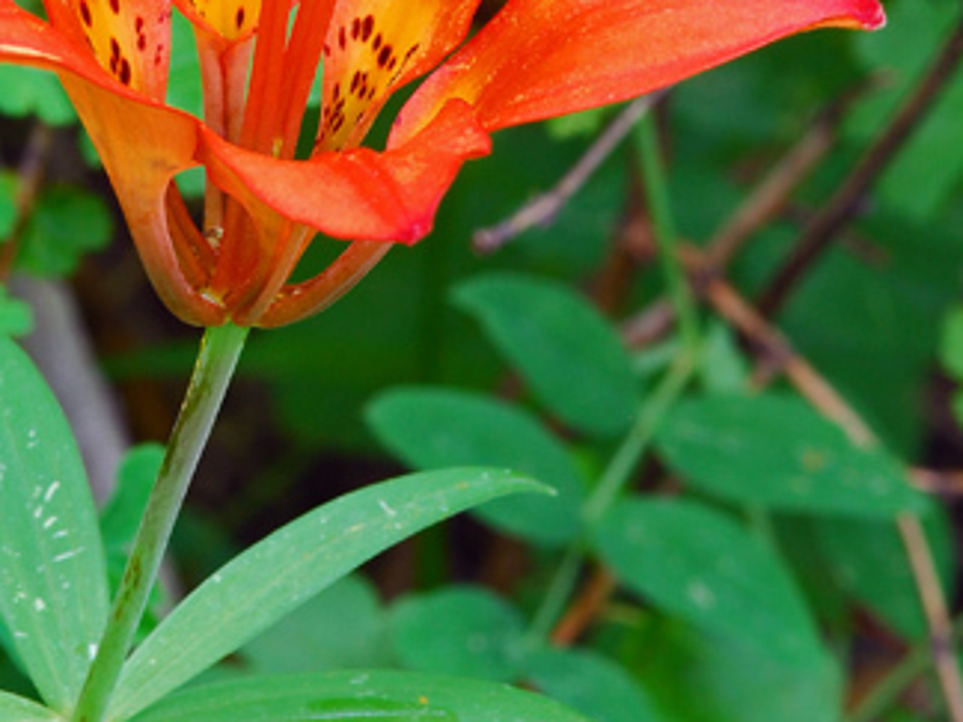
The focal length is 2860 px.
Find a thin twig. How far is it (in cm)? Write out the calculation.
Location: (566, 182)
Edges: (480, 254), (667, 90)
Span in pixels = √((667 − 480)² + (254 − 90)²) = 249 px
Real span ≈ 2.6 cm
Distance = focal length × real span ÷ span in pixels = 2860 × 2.6 ÷ 249 = 29.9 cm
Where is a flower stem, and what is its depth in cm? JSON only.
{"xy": [161, 521], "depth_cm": 21.3}
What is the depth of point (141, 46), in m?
0.224
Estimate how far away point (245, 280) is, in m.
0.211
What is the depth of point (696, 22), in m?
0.195
